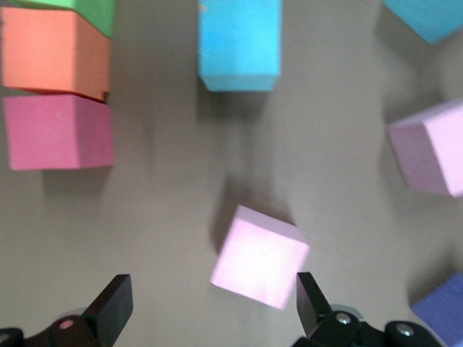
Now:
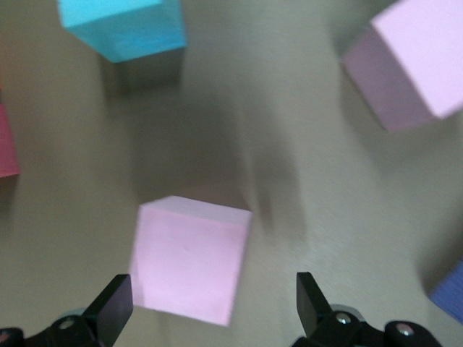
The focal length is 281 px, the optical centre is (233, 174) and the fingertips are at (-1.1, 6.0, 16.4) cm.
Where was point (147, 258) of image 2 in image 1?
[234, 255]
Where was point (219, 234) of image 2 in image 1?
[289, 247]
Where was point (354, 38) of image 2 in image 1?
[402, 119]
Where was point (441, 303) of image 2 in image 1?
[420, 314]
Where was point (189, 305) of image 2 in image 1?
[258, 292]
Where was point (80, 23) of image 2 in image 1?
[214, 75]
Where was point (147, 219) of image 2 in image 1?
[240, 229]
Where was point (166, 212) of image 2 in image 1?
[254, 226]
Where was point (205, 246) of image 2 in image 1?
[278, 254]
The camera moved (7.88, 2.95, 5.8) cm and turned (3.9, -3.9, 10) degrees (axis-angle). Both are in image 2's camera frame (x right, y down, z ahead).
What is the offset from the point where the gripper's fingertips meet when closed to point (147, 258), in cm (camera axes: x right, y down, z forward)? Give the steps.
Same point in image 1: (234, 255)
Lens distortion: small
Corrected for the turn = (234, 255) rotated by (-3.9, 3.9, -10) degrees = (269, 273)
Disparity in x = 269 - 147 = 122 px
Pixels from centre = 269 - 233 = 36 px
Depth = (focal length * move right - pixels from centre * move ahead) / disparity = (281 * 7.88 - 36 * 5.8) / 122 = (2214.28 - 208.8) / 122 = 2005.48 / 122 = 16.4 cm
Right of the camera = (x - centre x) * depth / focal length = (147 - 233) * 16.4 / 281 = -5.0 cm
Down from the camera = (y - centre y) * depth / focal length = (258 - 174) * 16.4 / 281 = 4.9 cm
From the fingertips = (right, down, depth) - fingertips = (-5.0, 4.9, 16.4) - (-1.1, 6.0, 16.4) = (-3.9, -1.1, 0.0) cm
Between the fingers? maybe
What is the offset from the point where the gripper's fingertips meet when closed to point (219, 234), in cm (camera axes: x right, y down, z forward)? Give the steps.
Same point in image 1: (289, 247)
Lens distortion: small
Corrected for the turn = (289, 247) rotated by (-3.9, 3.9, -10) degrees = (324, 256)
Disparity in x = 324 - 219 = 105 px
Pixels from centre = 324 - 233 = 91 px
Depth = (focal length * move right - pixels from centre * move ahead) / disparity = (281 * 7.88 - 91 * 5.8) / 105 = (2214.28 - 527.8) / 105 = 1686.48 / 105 = 16.1 cm
Right of the camera = (x - centre x) * depth / focal length = (219 - 233) * 16.1 / 281 = -0.8 cm
Down from the camera = (y - centre y) * depth / focal length = (234 - 174) * 16.1 / 281 = 3.4 cm
From the fingertips = (right, down, depth) - fingertips = (-0.8, 3.4, 16.1) - (-1.1, 6.0, 16.4) = (0.3, -2.6, -0.3) cm
Between the fingers? no
